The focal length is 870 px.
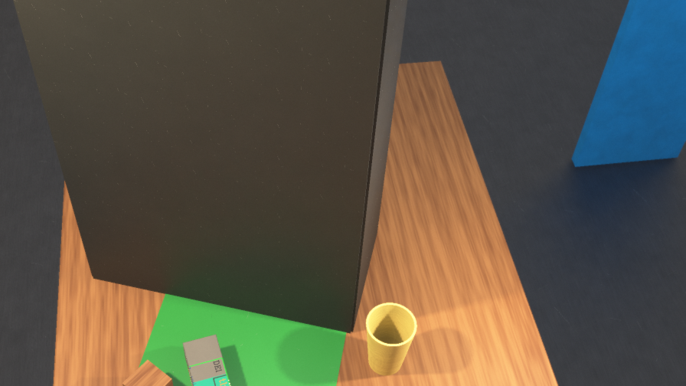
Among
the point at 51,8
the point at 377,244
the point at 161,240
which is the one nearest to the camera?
the point at 51,8

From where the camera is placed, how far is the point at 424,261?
1.35m

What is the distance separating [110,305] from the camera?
4.169 ft

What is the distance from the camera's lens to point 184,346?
118.5 cm

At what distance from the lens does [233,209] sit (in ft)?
3.62

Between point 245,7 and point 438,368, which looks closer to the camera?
point 245,7

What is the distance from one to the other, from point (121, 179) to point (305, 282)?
28.2 centimetres

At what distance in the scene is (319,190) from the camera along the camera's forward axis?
1.04 meters

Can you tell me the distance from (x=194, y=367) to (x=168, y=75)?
0.42m

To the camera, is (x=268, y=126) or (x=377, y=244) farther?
(x=377, y=244)

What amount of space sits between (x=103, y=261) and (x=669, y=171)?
1.92 m

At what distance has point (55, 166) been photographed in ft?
8.24

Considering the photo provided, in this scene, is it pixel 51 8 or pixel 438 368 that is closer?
pixel 51 8

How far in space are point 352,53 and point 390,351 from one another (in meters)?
0.45

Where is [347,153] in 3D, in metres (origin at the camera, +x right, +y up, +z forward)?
(0.006, 0.045, 0.982)

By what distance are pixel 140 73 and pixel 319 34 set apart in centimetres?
22.3

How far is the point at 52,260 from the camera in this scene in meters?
2.29

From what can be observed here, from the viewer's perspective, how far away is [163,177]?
1.08m

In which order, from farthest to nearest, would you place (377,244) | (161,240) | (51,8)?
(377,244) → (161,240) → (51,8)

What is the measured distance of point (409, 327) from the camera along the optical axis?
1.18 metres

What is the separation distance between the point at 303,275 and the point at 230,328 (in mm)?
158

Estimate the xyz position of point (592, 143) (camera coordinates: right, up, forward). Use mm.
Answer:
(729, 144, 2542)

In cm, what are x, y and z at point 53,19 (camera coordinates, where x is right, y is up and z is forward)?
(-30.9, 18.5, 92.6)
